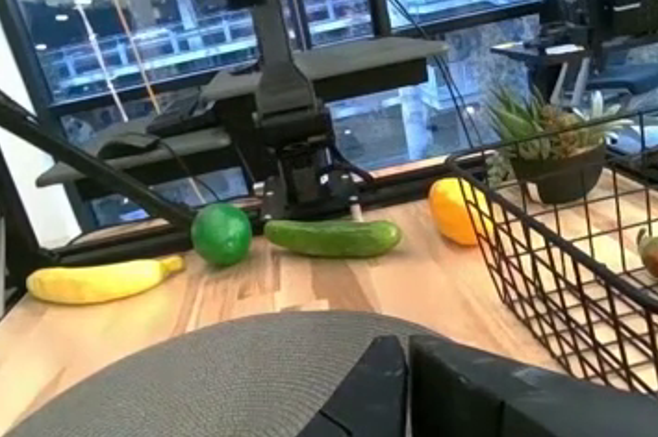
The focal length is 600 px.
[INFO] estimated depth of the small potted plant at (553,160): 623 mm.
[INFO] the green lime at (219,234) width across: 66 mm.
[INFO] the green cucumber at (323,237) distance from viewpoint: 633 mm.
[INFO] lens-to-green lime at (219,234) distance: 654 mm.
